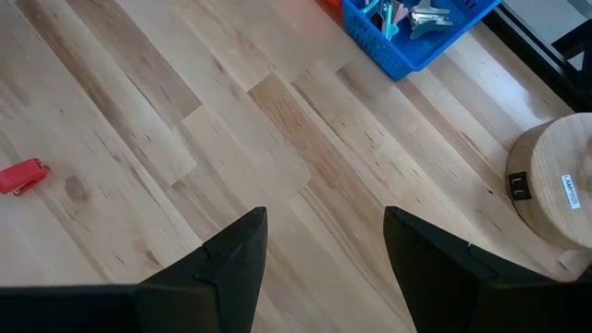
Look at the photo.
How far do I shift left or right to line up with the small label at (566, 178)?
25.0 cm to the right

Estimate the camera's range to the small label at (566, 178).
29.2 cm

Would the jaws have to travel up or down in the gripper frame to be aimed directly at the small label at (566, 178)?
down

